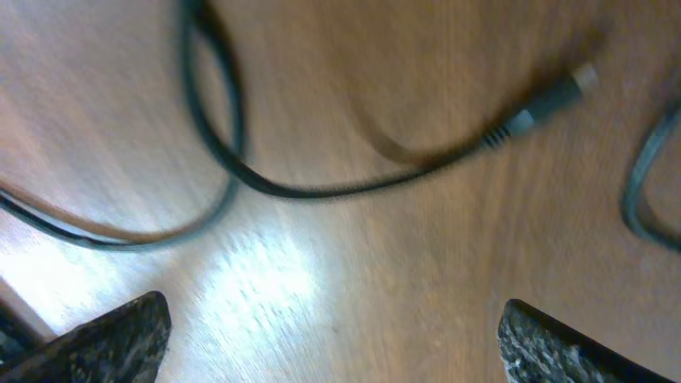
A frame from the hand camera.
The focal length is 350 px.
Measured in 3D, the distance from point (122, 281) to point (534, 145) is ten inches.
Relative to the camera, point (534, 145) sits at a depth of six inches.
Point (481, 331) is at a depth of nine inches.
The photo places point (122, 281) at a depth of nine inches.
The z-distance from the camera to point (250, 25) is five inches.
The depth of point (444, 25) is five inches.
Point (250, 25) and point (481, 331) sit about nine inches from each other.
